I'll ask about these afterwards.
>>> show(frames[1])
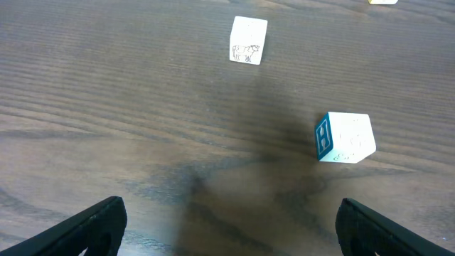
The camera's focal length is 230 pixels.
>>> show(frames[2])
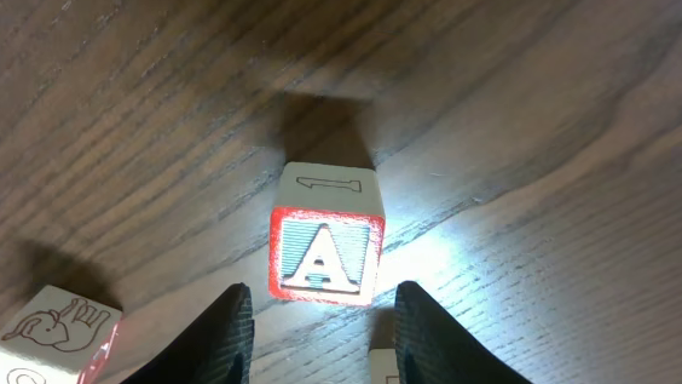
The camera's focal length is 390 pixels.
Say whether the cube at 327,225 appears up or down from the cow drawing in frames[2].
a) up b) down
a
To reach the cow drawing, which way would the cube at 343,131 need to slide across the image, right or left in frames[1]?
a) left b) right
a
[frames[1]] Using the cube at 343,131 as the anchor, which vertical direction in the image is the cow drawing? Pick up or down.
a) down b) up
b
